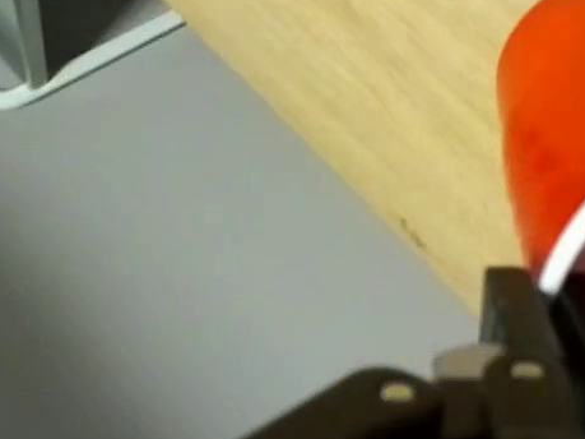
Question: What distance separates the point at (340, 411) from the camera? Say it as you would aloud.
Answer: eleven centimetres

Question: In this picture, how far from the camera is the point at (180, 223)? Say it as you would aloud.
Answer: one hundred centimetres

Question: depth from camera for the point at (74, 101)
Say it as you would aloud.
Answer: one hundred nine centimetres

